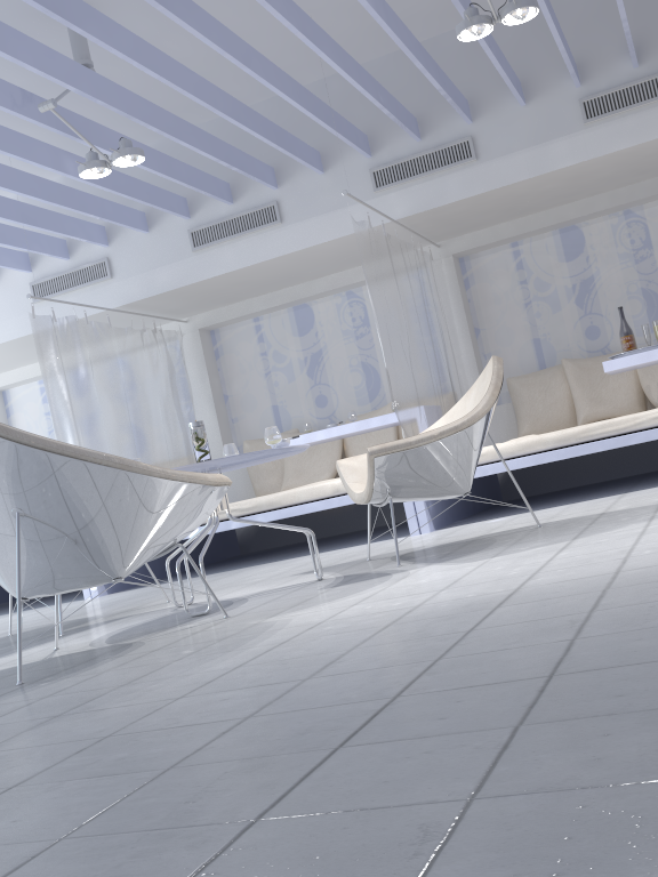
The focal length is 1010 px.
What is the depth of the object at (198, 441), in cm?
402.3
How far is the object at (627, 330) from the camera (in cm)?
620.2
